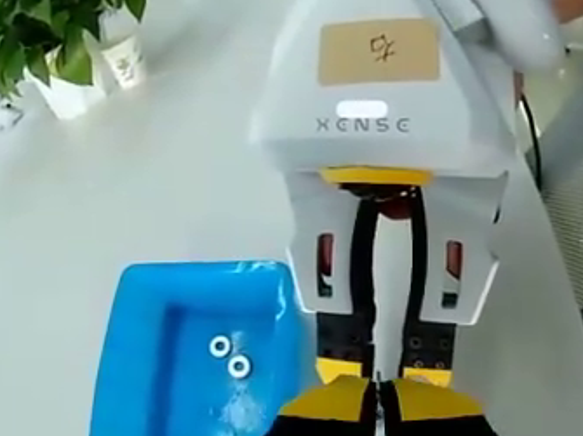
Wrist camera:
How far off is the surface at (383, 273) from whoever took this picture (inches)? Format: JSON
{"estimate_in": 9.9}
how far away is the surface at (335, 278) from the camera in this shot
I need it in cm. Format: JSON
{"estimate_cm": 14.9}
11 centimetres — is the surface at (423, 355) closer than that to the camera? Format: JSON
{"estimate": false}
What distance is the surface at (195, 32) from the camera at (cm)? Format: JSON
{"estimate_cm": 63.3}
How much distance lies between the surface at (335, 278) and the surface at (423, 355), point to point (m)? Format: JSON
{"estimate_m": 0.049}
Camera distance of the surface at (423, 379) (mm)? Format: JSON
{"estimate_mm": 136}
